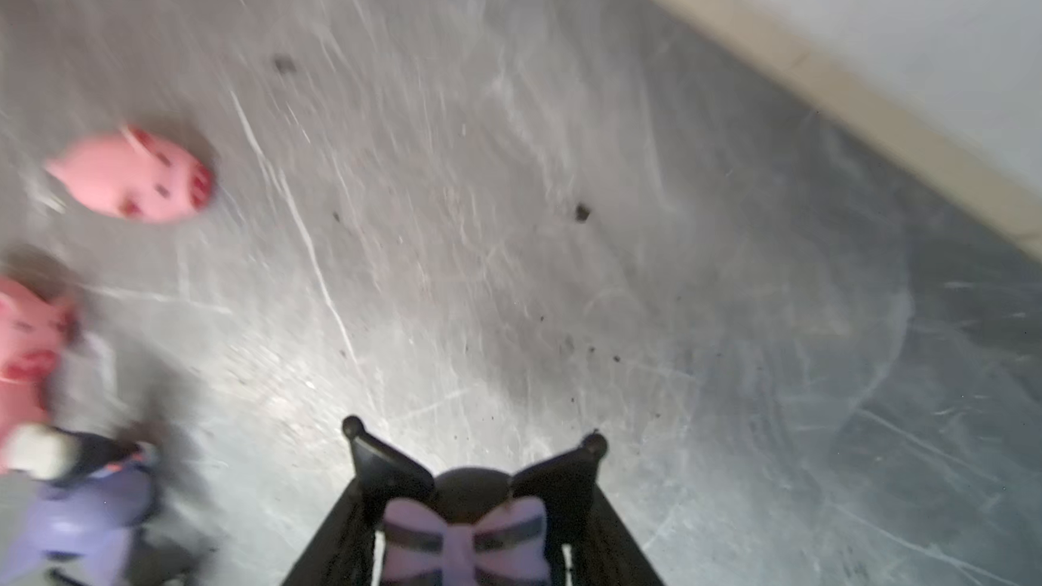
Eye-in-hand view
[request] Could you tell me whether the small pink plastic pig figurine located at (129, 174) would fit into a gap 5.4 cm wide?
[A] Yes
[B] No
[reply] A
[request] distance from camera to the small pink plastic pig figurine located at (129, 174)?
[A] 15.1 cm
[B] 22.3 cm
[C] 6.9 cm
[D] 10.2 cm
[reply] A
